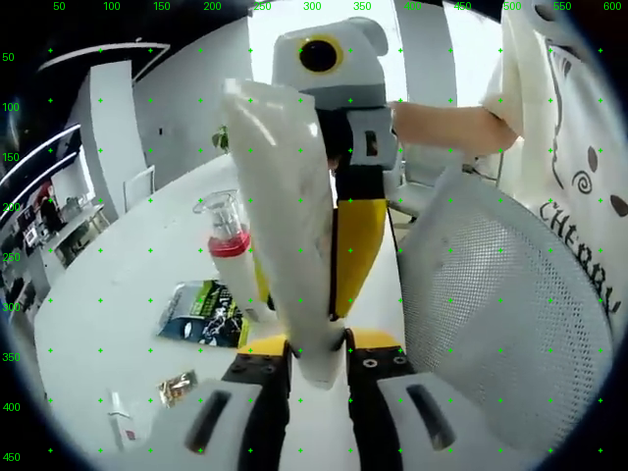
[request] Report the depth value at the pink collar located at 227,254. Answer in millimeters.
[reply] 167
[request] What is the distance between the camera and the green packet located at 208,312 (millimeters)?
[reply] 252
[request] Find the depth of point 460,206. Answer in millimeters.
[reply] 214
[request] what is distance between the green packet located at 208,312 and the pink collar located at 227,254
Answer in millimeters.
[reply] 148
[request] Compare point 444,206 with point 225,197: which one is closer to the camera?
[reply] point 225,197
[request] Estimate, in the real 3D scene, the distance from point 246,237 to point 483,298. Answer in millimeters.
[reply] 246
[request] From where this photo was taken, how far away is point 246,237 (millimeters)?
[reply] 182
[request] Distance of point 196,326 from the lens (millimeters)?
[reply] 232
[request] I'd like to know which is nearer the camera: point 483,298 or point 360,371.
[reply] point 360,371
